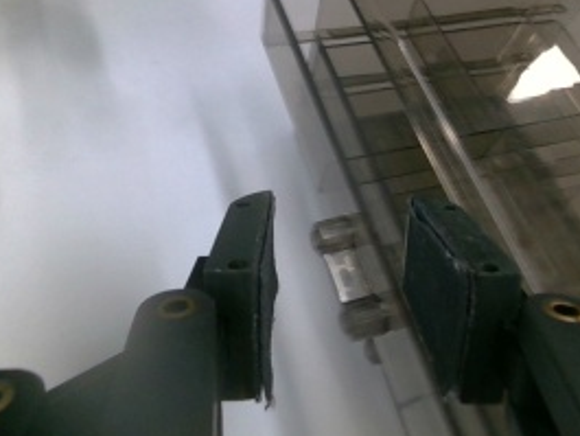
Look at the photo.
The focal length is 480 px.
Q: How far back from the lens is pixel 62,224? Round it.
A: 9 inches
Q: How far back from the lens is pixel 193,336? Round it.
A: 3 inches
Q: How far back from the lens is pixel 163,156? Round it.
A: 10 inches
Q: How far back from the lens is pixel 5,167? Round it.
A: 9 inches
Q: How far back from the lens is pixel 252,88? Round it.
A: 11 inches
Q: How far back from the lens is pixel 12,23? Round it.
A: 11 inches
